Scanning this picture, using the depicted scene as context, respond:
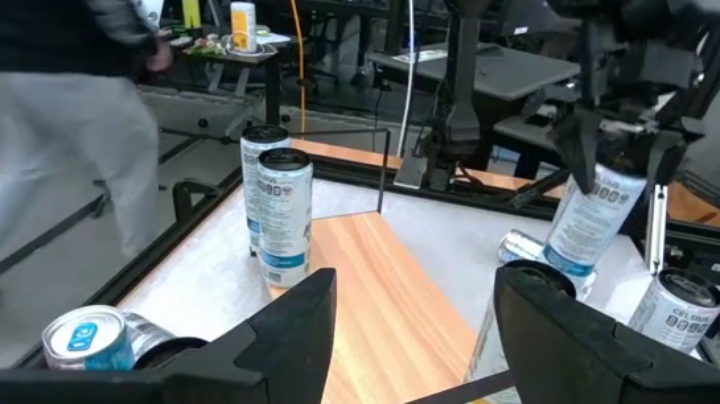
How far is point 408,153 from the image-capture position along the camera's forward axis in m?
0.924

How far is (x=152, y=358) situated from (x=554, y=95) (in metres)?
0.406

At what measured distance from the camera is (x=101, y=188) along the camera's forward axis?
7.722ft

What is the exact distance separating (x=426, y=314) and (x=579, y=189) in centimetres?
21.2

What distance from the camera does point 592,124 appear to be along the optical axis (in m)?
0.410

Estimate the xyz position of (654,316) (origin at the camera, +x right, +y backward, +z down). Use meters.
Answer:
(0.283, -0.396, 0.110)

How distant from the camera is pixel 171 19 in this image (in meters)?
2.610

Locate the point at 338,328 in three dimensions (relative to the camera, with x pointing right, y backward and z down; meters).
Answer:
(-0.022, -0.457, 0.136)

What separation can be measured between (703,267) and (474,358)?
26.06 inches

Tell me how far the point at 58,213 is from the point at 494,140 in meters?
2.103

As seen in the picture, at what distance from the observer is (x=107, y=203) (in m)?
2.227

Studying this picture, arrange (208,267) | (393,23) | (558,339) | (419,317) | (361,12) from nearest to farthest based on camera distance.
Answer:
(558,339) < (419,317) < (208,267) < (393,23) < (361,12)

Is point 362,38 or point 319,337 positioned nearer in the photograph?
point 319,337

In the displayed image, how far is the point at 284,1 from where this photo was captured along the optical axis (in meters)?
3.232

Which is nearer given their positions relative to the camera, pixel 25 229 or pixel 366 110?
pixel 25 229

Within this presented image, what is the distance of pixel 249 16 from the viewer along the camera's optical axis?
208.8 centimetres

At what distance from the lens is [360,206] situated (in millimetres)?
771
